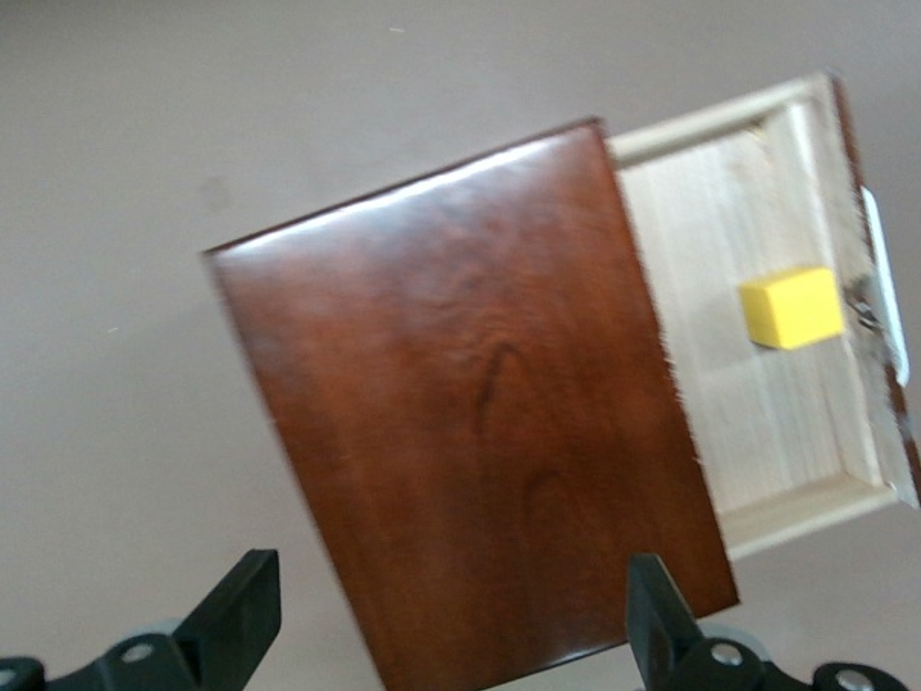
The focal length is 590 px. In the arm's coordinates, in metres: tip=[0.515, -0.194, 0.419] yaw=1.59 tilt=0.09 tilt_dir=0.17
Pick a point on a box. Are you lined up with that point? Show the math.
Box: at (473, 414)
Going straight down, the gripper lands at: (471, 381)
Error right in the picture ≈ 0.001 m
Error up in the picture ≈ -0.022 m
Picture right, in the arm's axes = (cos(yaw), sin(yaw)) = (cos(1.59), sin(1.59)) = (-0.019, 1.000)
Picture up, in the arm's axes = (-sin(yaw), cos(yaw)) = (-1.000, -0.019)
Move = error right × picture right + error up × picture up = 0.001 × (-0.019, 1.000) + (-0.022) × (-1.000, -0.019) = (0.022, 0.001) m
Goal = tip + move = (0.515, -0.194) + (0.022, 0.001) = (0.537, -0.193) m
Length of the move = √(0.022² + 0.001²) = 0.022 m
Lined up (within 0.02 m)? 0.022 ≥ 0.02, so no
